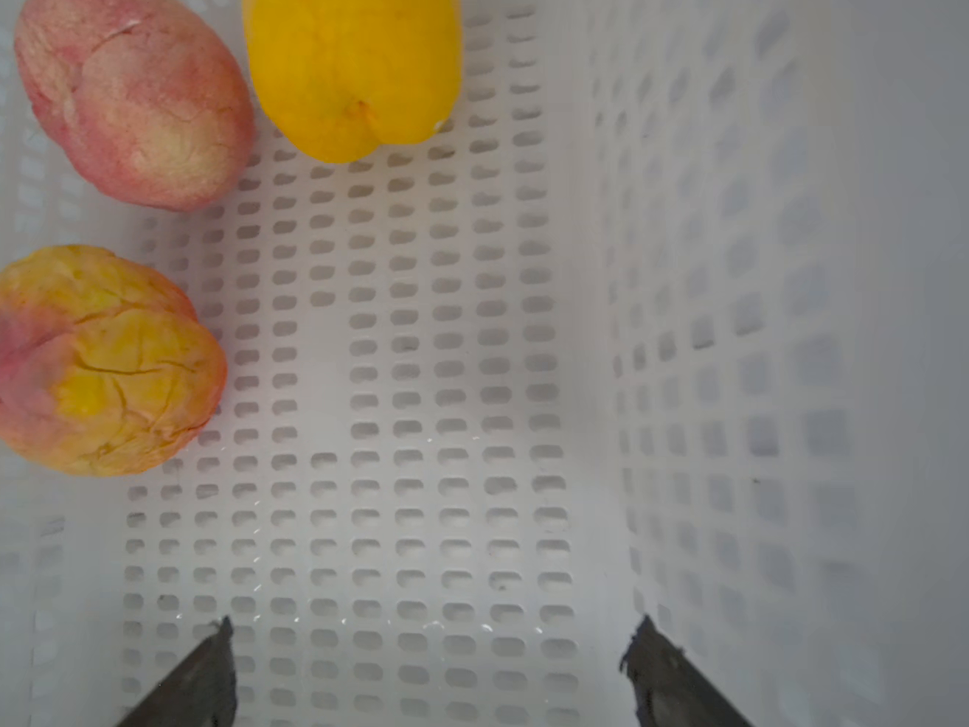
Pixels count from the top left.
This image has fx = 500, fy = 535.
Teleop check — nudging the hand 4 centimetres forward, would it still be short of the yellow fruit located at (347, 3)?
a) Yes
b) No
a
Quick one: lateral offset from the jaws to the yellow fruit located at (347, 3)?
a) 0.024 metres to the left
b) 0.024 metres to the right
a
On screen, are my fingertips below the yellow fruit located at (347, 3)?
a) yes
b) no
a
